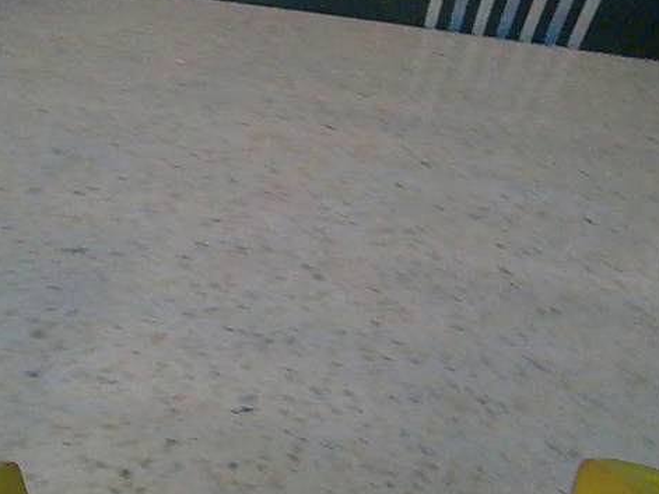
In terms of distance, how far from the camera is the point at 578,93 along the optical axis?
38.8 cm

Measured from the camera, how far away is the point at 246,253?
0.772 ft

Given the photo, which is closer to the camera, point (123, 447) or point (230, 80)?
point (123, 447)

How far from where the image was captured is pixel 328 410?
0.186 m

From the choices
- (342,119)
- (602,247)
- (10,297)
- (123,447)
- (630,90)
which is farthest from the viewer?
(630,90)

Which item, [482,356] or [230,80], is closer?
[482,356]

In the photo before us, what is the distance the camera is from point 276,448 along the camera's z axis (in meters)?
0.173

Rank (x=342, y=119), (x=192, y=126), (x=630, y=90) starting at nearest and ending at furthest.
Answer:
1. (x=192, y=126)
2. (x=342, y=119)
3. (x=630, y=90)

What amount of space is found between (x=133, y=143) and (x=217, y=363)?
0.144 m

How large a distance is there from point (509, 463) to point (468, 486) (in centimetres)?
1.8

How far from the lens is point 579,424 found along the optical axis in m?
0.197

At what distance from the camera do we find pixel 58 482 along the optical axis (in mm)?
154

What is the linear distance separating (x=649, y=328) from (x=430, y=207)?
0.354 ft

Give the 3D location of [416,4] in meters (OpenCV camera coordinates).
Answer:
(0.064, -0.181, 0.429)

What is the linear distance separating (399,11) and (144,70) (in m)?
0.205

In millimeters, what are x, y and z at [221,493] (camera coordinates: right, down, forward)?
(-33, 75, 159)

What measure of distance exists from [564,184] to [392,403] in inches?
7.02

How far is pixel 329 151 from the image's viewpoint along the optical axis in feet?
0.984

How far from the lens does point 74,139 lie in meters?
0.278

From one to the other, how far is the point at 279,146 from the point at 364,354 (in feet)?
0.451

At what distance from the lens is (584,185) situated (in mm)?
309

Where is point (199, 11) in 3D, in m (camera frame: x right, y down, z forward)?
(-0.096, -0.172, 0.407)
